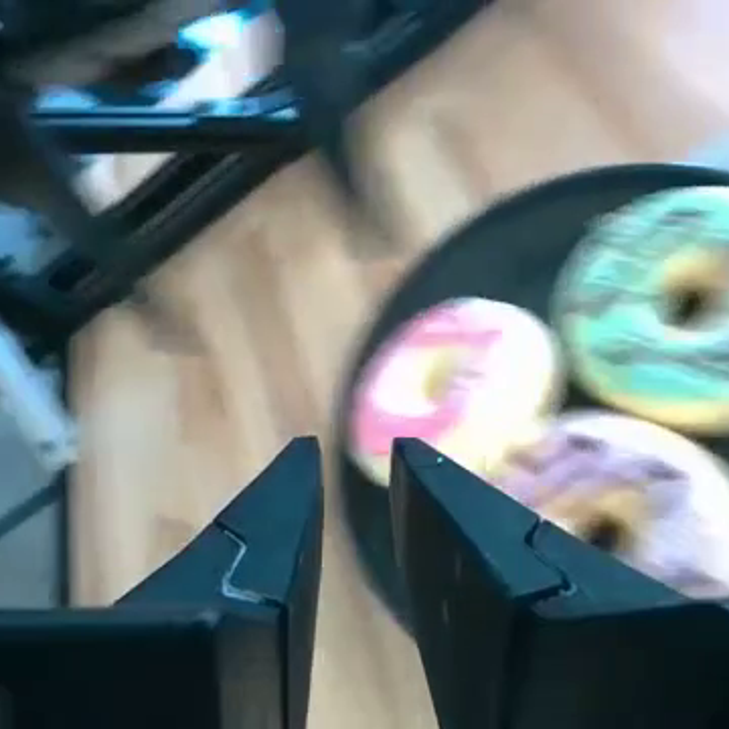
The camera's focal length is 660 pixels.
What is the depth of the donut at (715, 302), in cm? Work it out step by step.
Real span: about 8.1 cm
Opposite edges: (712, 187), (712, 434)
Span in the image = 434 - 187 = 247 px
Depth = focal length * real span / span in the image = 660 * 8.1 / 247 = 21.6 cm
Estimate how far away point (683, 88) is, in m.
0.280
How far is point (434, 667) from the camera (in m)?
0.085
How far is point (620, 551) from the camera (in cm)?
19.8
